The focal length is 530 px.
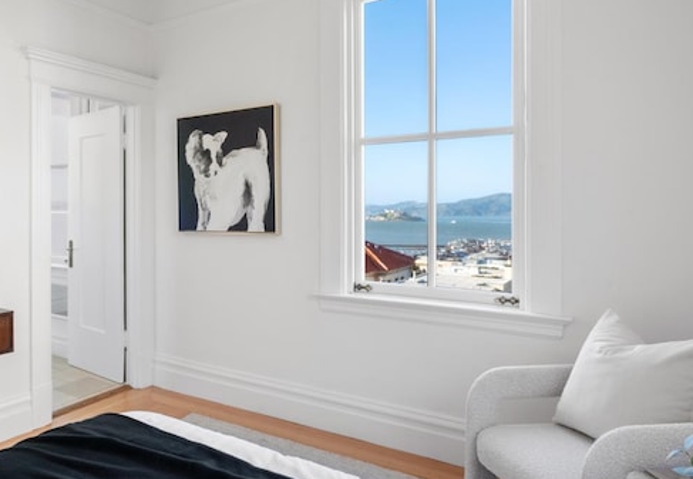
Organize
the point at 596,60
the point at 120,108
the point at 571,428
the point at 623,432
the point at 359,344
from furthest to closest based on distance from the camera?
the point at 120,108, the point at 359,344, the point at 596,60, the point at 571,428, the point at 623,432

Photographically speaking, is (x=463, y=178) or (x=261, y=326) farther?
(x=261, y=326)

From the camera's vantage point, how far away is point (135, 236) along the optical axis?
363cm

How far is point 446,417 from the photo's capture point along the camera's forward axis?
2669 millimetres

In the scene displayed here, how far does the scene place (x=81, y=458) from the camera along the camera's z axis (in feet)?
4.33

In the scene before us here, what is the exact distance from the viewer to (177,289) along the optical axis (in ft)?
11.9

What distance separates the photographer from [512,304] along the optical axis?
2570 millimetres

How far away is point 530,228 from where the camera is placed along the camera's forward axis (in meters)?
2.51

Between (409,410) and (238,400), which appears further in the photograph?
(238,400)

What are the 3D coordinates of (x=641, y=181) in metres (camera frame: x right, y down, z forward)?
(1.22, -0.24, 2.28)

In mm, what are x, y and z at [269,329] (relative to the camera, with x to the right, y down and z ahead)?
(-481, 561, 3236)

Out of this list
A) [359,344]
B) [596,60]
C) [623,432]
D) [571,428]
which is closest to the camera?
[623,432]

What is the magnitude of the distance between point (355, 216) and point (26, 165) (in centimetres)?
190

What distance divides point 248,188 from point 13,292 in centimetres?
147

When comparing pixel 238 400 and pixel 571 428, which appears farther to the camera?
pixel 238 400

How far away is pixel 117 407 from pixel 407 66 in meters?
2.74

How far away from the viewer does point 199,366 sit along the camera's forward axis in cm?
351

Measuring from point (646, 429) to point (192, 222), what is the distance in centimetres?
281

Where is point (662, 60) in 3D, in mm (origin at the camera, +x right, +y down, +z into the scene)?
(1268, -718, 2246)

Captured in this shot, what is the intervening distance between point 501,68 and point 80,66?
8.05ft

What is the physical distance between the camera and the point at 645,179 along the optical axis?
227 cm

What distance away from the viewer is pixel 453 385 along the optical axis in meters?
2.66

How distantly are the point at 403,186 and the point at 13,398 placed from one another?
2501mm
